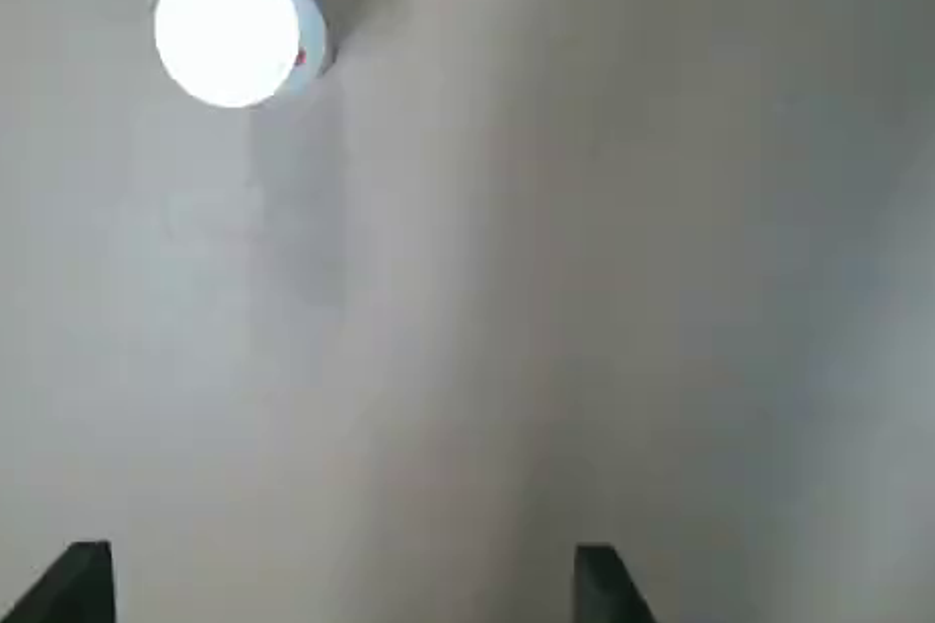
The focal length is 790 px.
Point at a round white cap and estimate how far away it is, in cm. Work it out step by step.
Pixel: (228, 35)
Endpoints: (155, 31), (299, 31)
Apparent size = 299 − 155 = 144 px
Real size ≈ 5.9 cm
Distance = focal length × real size / apparent size = 790 × 5.9 / 144 = 32.4 cm
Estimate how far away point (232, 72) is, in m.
0.32
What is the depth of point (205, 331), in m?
0.55
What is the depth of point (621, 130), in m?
0.50
